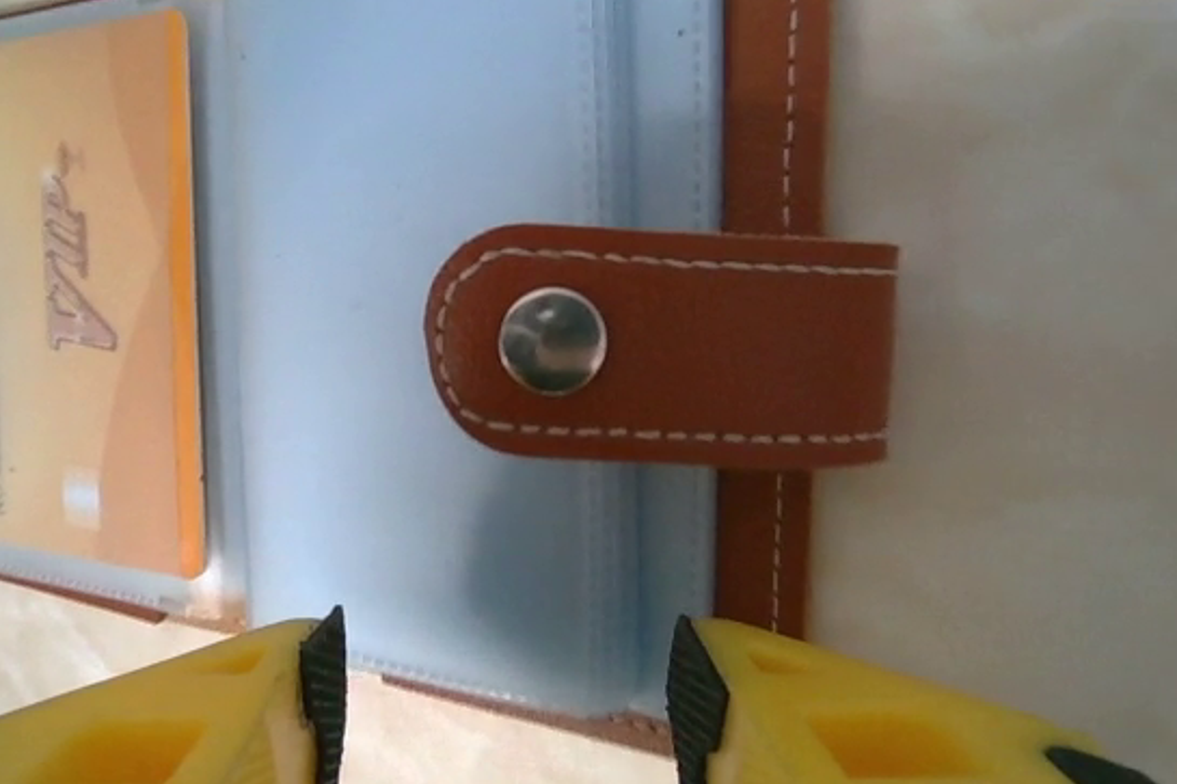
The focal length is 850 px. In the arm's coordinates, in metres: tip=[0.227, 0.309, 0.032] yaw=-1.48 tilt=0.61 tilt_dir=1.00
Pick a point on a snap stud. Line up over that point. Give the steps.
Snap stud: pixel (549, 342)
Where the gripper would land: (543, 629)
Gap right in the picture ≈ 0.008 m
Gap up in the picture ≈ 0.036 m
Picture right, in the arm's axes = (cos(yaw), sin(yaw)) = (cos(-1.48), sin(-1.48)) = (0.091, -0.996)
Picture up, in the arm's axes = (-sin(yaw), cos(yaw)) = (0.996, 0.091)
Move = gap right · picture right + gap up · picture up = 0.008 · (0.091, -0.996) + 0.036 · (0.996, 0.091) = (0.037, -0.005) m
Target = tip + move = (0.227, 0.309) + (0.037, -0.005) = (0.264, 0.304) m
Length of the move = √(0.037² + (-0.005)²) = 0.037 m
Lined up before moving (within 0.02 m)? 0.037 ≥ 0.02, so no
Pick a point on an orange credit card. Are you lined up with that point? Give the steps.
Orange credit card: pixel (80, 333)
Where the gripper would land: (543, 629)
Gap right in the picture ≈ -0.083 m
Gap up in the picture ≈ 0.033 m
Picture right, in the arm's axes = (cos(yaw), sin(yaw)) = (cos(-1.48), sin(-1.48)) = (0.091, -0.996)
Picture up, in the arm's axes = (-sin(yaw), cos(yaw)) = (0.996, 0.091)
Move = gap right · picture right + gap up · picture up = -0.083 · (0.091, -0.996) + 0.033 · (0.996, 0.091) = (0.025, 0.086) m
Target = tip + move = (0.227, 0.309) + (0.025, 0.086) = (0.252, 0.395) m
Length of the move = √(0.025² + 0.086²) = 0.090 m
Lined up (within 0.02 m)? 0.090 ≥ 0.02, so no
